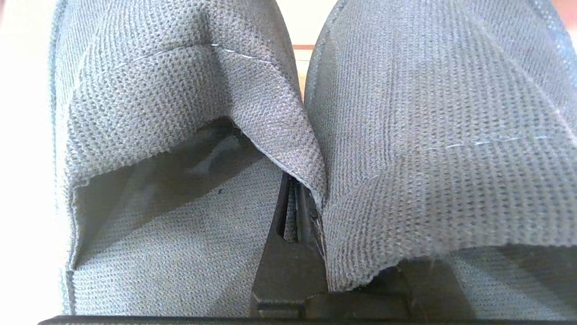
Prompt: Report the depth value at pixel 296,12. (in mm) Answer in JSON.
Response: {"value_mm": 393}

